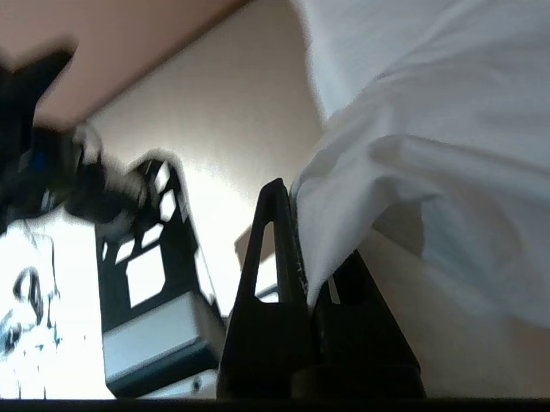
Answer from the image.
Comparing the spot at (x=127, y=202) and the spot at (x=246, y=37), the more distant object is the spot at (x=246, y=37).
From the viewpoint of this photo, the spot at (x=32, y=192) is 0.41m away.
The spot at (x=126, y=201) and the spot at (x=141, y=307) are 0.14m apart.
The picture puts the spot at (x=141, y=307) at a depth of 0.43m.
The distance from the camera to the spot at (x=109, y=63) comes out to 1.71m.
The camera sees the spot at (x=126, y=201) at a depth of 0.48m.
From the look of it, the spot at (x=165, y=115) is 1.68m from the camera.
